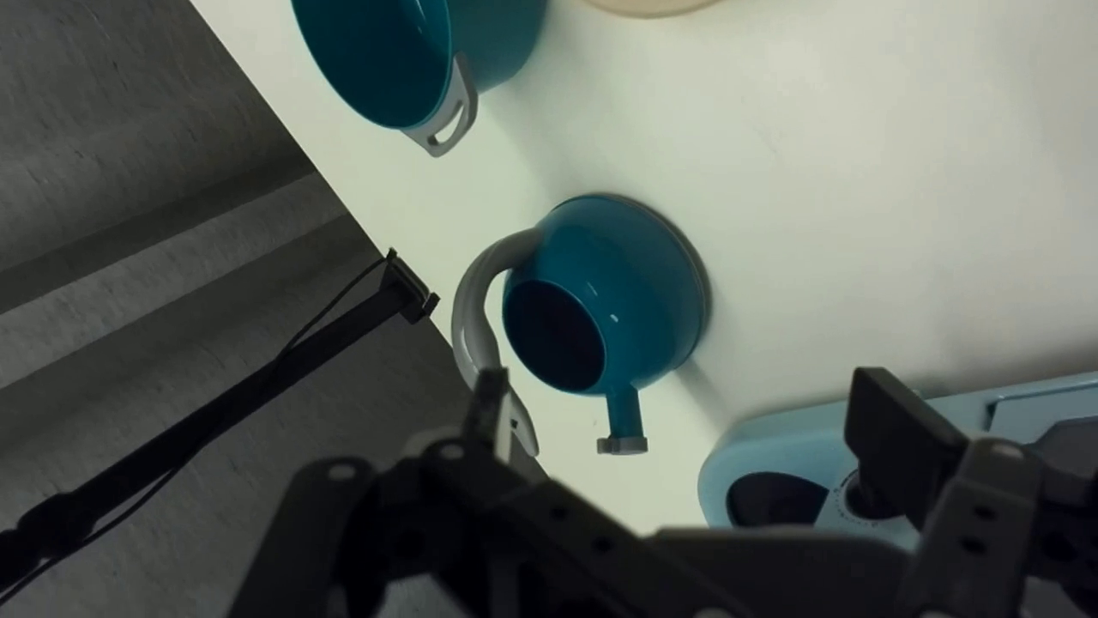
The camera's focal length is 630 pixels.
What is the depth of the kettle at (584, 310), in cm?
36.0
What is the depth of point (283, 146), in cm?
79.3
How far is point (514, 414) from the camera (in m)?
0.312
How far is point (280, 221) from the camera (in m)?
0.690
